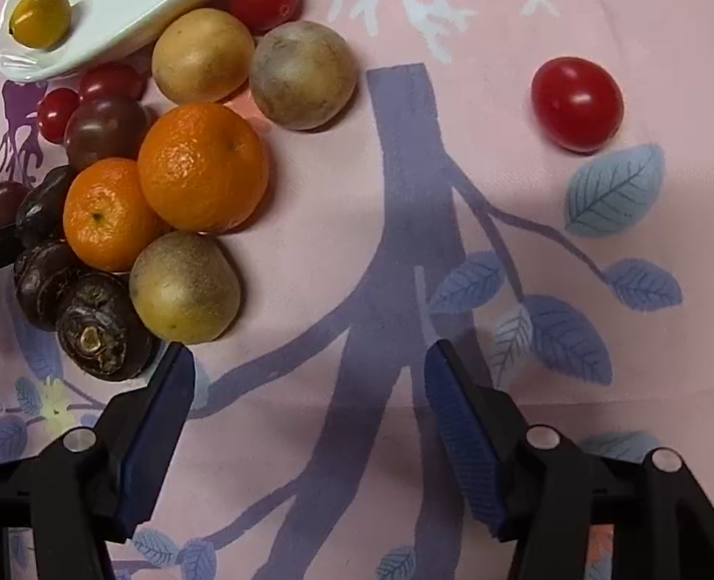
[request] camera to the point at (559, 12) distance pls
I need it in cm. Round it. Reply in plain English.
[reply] The range from the camera to the point at (559, 12) is 14 cm.
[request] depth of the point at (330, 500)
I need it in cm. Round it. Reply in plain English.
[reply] The point at (330, 500) is at a depth of 14 cm.
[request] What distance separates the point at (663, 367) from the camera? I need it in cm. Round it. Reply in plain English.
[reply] Relative to the camera, the point at (663, 367) sits at a depth of 12 cm.
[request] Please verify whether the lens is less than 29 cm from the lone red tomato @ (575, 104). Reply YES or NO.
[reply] YES
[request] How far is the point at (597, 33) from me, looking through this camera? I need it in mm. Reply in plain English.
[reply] The z-distance from the camera to the point at (597, 33) is 135 mm.
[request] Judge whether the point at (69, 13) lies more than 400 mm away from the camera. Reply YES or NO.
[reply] NO
